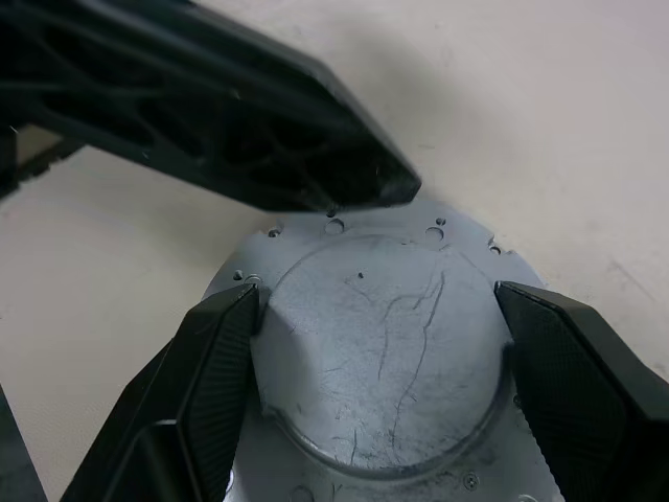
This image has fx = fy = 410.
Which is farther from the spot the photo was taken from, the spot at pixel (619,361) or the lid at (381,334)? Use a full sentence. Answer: Checking the spot at pixel (619,361) against the lid at (381,334), the farther from the camera turns out to be the lid at (381,334).
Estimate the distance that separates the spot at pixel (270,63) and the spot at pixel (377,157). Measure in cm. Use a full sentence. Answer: As the crow flies, the spot at pixel (270,63) to the spot at pixel (377,157) is 3 centimeters.
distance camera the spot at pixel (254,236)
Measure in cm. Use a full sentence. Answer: From the lens, the spot at pixel (254,236) is about 11 centimeters away.
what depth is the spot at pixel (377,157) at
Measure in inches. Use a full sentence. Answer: From the lens, the spot at pixel (377,157) is about 3 inches away.
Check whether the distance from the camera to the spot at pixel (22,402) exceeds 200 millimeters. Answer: no
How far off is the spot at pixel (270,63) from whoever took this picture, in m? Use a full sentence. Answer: From the lens, the spot at pixel (270,63) is about 0.06 meters away.
